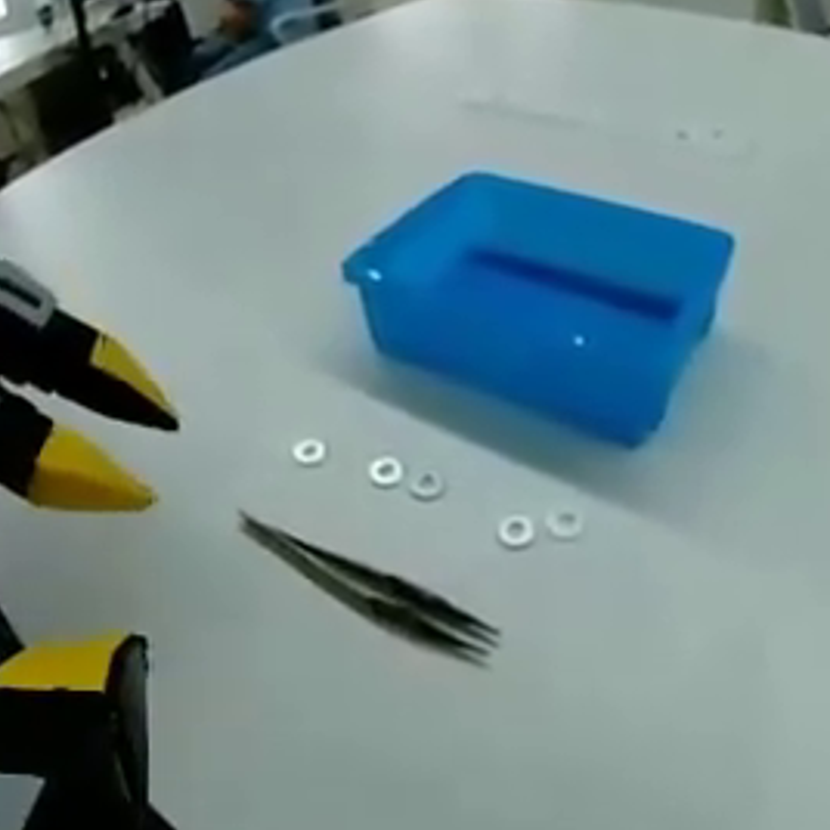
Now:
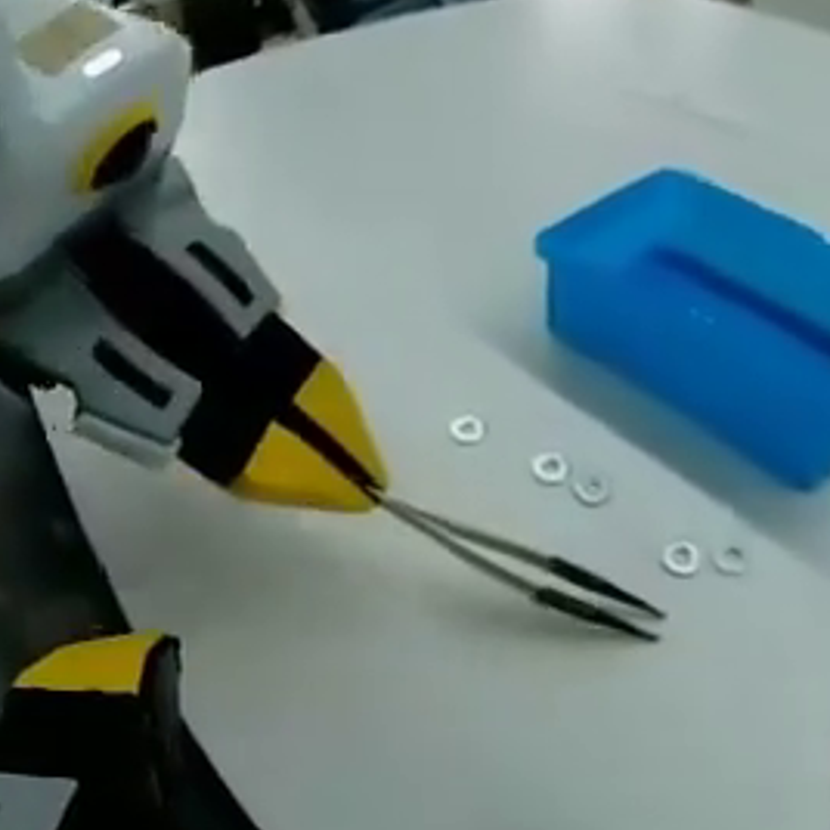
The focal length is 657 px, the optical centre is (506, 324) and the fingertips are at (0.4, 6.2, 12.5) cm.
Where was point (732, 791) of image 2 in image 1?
[607, 748]
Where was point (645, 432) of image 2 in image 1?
[472, 423]
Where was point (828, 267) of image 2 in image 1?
[631, 233]
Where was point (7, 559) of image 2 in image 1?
out of view
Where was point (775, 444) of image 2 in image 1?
[597, 409]
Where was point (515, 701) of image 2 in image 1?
[383, 694]
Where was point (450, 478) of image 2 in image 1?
[296, 498]
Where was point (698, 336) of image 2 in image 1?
[513, 323]
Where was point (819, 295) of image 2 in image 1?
[625, 261]
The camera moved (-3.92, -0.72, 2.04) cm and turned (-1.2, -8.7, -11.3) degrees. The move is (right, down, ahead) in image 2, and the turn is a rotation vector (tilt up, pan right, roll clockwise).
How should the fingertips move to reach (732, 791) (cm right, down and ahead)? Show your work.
In image 1: (607, 748)
Lens distortion: too large to triangulate
Depth by eye ≈ 16.1 cm
Right of the camera ≈ 7.2 cm
Down from the camera ≈ 14.8 cm
Offset = (right, down, depth) - fingertips = (7.2, 14.8, 16.1) - (0.4, 6.2, 12.5) = (6.8, 8.6, 3.6) cm
Is that point where the fingertips would close? no
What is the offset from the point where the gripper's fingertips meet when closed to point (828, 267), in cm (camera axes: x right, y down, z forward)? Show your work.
In image 1: (631, 233)
Lens distortion: too large to triangulate
Depth by eye ≈ 31.2 cm
Right of the camera ≈ 16.7 cm
Down from the camera ≈ -3.0 cm
Offset = (right, down, depth) - fingertips = (16.7, -3.0, 31.2) - (0.4, 6.2, 12.5) = (16.3, -9.2, 18.7) cm
Is that point where the fingertips would close? no
